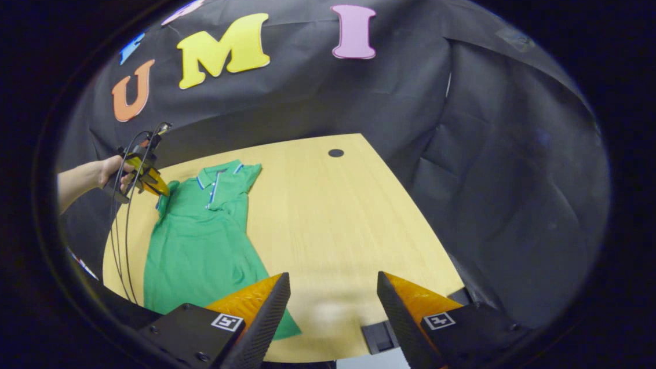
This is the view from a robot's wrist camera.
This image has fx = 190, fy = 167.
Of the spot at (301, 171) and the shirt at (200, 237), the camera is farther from the spot at (301, 171).
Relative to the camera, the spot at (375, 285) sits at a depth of 26.7 centimetres.
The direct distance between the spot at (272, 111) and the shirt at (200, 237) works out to 51.5 centimetres.
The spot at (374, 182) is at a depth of 48.7 centimetres.
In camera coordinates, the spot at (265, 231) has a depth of 36.9 centimetres.
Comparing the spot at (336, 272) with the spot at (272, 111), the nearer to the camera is the spot at (336, 272).
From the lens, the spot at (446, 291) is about 23.3 centimetres away.
